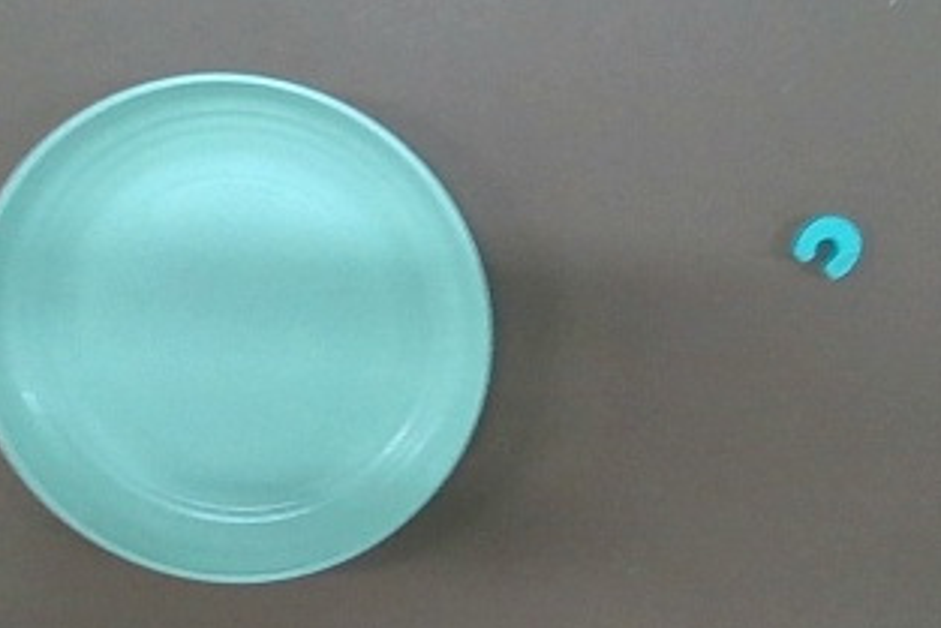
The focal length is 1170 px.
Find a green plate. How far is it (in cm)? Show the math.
Pixel: (232, 289)
Edges: (229, 76), (229, 581)
Apparent span = 581 − 76 = 505 px
Real span ≈ 19.5 cm
Depth = focal length × real span / apparent span = 1170 × 19.5 / 505 = 45.2 cm
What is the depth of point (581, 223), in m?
0.453
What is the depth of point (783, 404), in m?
0.471
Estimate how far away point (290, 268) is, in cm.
45.3
